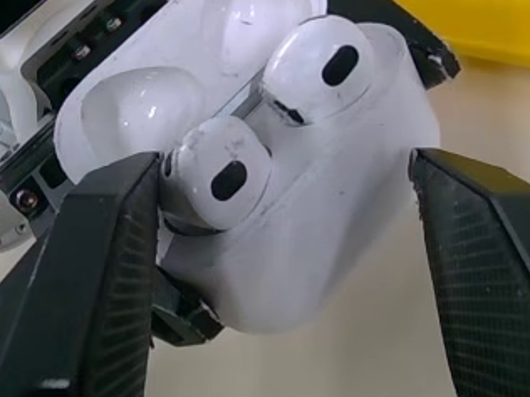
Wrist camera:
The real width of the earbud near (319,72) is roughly 19 mm.
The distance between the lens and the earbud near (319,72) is 106 mm.
